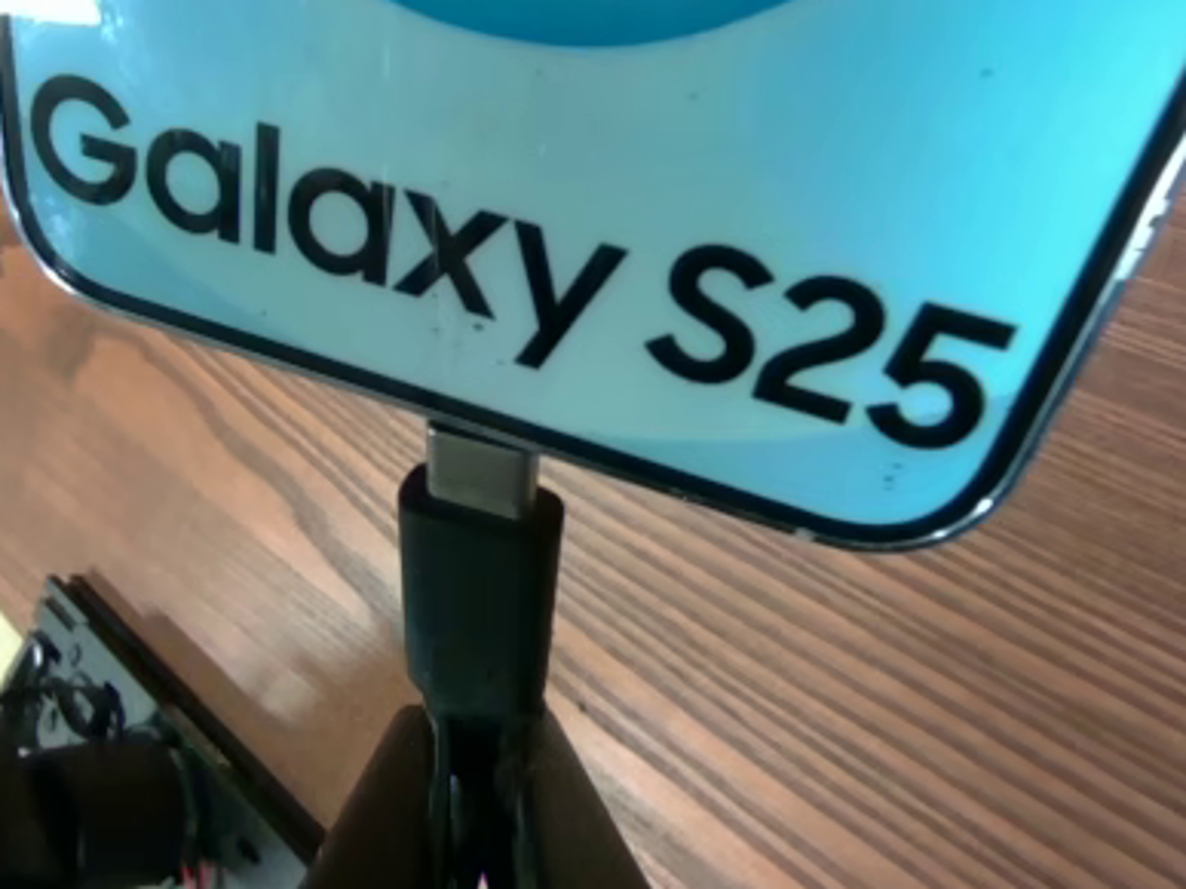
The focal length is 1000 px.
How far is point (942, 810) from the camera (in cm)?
27.6
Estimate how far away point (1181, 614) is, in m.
0.249
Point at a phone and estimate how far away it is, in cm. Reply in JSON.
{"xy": [648, 145], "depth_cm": 5.6}
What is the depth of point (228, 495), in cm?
47.0
